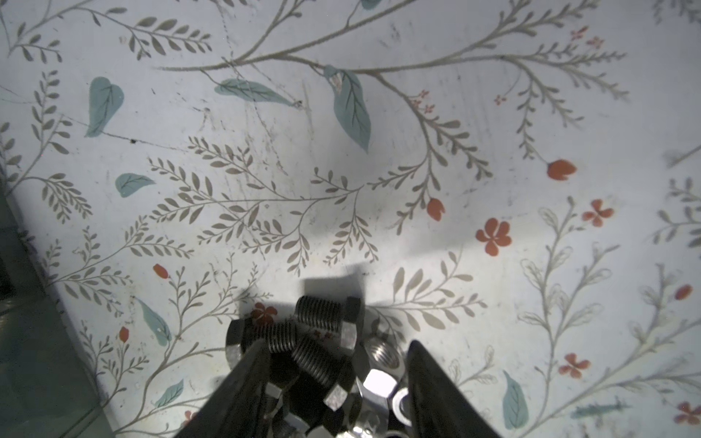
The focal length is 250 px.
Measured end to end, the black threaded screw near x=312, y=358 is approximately 2.6 cm.
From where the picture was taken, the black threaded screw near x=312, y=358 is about 12.9 cm away.
